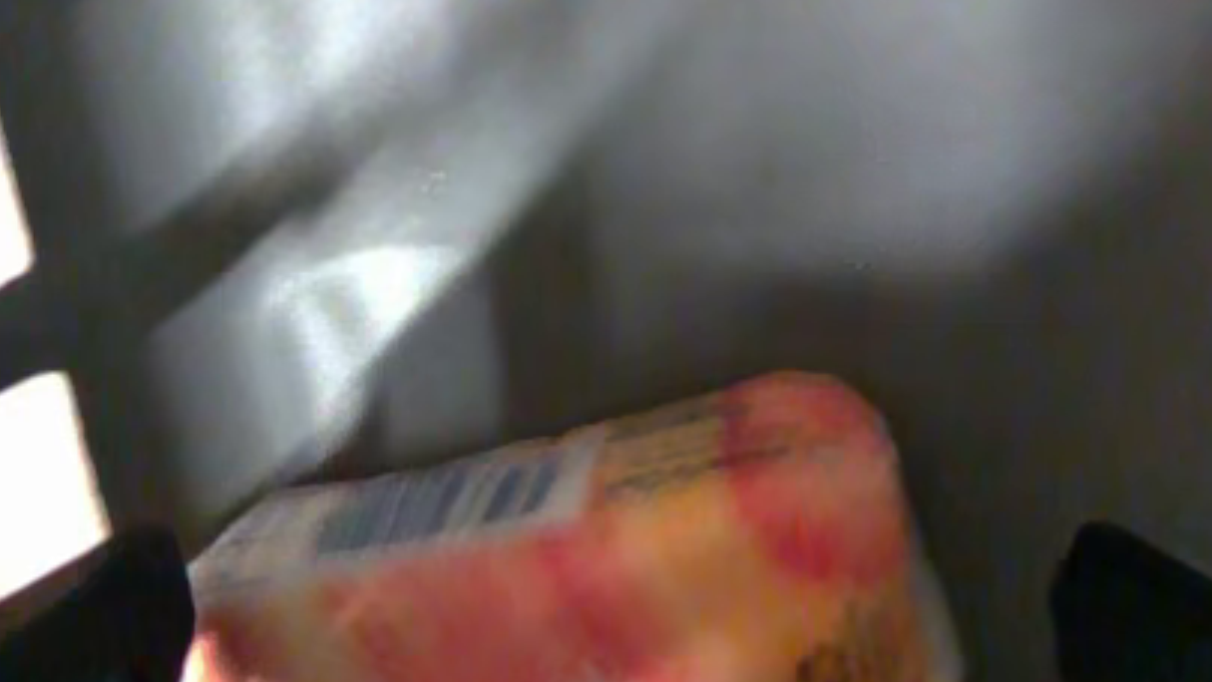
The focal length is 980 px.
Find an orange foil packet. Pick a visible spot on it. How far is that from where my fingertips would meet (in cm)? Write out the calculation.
Where the fingertips would meet: at (601, 581), depth ≈ 9.5 cm
Orange foil packet: at (620, 599), depth ≈ 8.6 cm
Forward = object depth - fingertip depth = 8.6 - 9.5 = -0.9 cm
Right of the fingertips ≈ 0.2 cm
Down from the fingertips ≈ -0.2 cm
Straight-line distance = √(forward² + right² + down²) = √((-0.9)² + 0.2² + (-0.2)²) = 0.9 cm
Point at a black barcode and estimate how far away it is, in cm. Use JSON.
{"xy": [468, 495], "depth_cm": 9.9}
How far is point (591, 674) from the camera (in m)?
0.09
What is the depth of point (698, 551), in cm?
8.5
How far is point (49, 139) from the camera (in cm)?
9.9
